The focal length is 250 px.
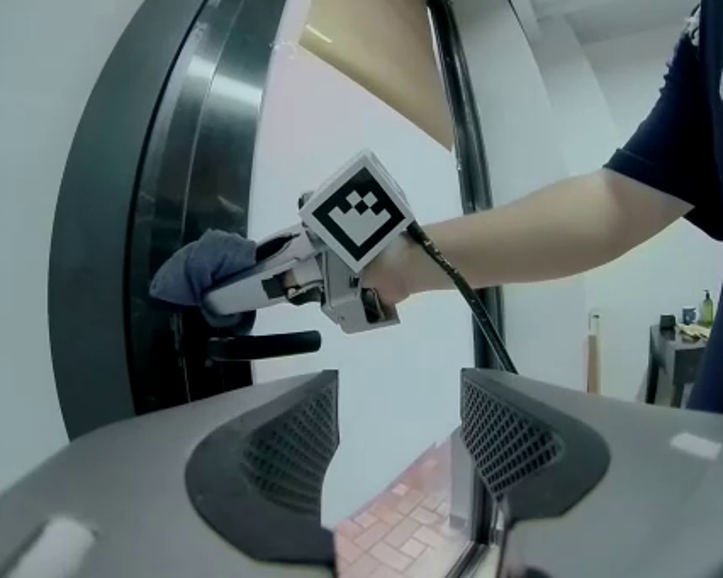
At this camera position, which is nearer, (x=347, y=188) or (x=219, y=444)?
(x=219, y=444)

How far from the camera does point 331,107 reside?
1.268 feet

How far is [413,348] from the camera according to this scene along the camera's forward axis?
0.533 meters

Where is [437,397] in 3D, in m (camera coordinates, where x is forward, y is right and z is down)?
(0.590, 0.177, 0.268)

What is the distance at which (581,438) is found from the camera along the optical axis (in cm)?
4.1

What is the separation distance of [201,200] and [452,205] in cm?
63.6

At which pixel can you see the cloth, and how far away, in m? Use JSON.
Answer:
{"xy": [197, 268], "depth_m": 0.197}

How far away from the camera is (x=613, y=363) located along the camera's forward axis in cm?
81.3

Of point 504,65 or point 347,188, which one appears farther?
point 504,65

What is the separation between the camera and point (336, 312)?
229mm

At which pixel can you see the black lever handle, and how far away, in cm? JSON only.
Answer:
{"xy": [265, 344], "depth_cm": 25.4}

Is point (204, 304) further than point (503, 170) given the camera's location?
No

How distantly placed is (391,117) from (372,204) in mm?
467

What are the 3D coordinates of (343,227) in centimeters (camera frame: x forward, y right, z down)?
(17.7, -1.3, -4.3)

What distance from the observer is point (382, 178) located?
0.169 metres

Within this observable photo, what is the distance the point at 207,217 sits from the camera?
254mm

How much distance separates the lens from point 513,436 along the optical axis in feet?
0.204

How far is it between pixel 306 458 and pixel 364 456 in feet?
1.391

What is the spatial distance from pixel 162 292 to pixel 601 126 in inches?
62.38
